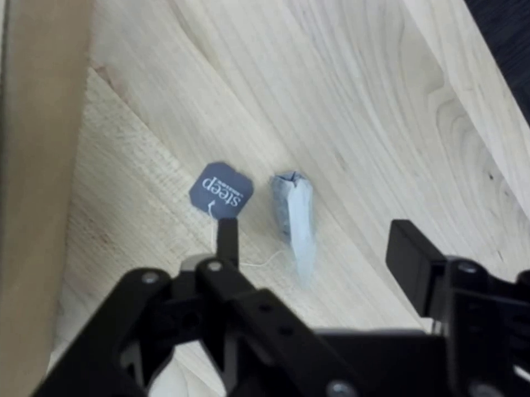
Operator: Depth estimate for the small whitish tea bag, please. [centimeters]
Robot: 21.1
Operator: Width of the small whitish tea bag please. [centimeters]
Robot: 1.8
